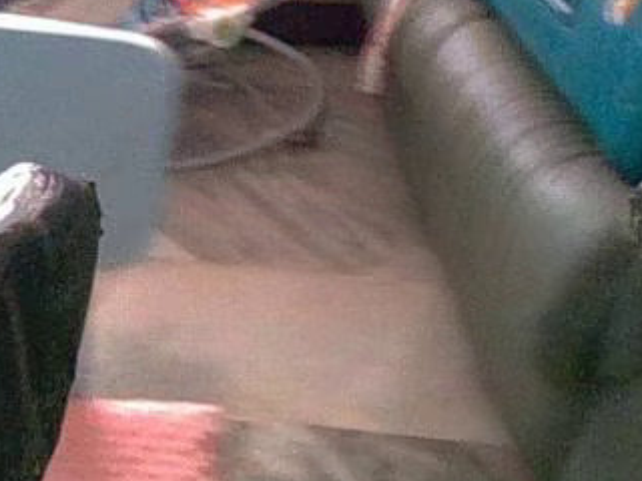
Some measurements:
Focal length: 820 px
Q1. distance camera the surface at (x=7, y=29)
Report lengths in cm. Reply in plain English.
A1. Its depth is about 55.3 cm.

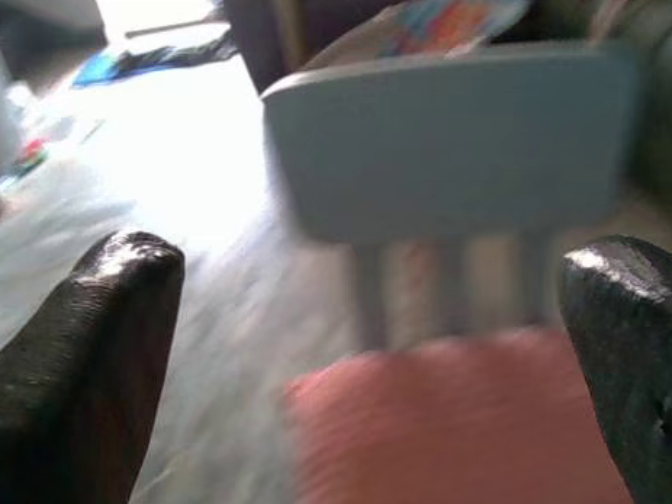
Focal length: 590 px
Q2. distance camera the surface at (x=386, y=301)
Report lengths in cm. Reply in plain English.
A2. Its depth is about 67.5 cm.

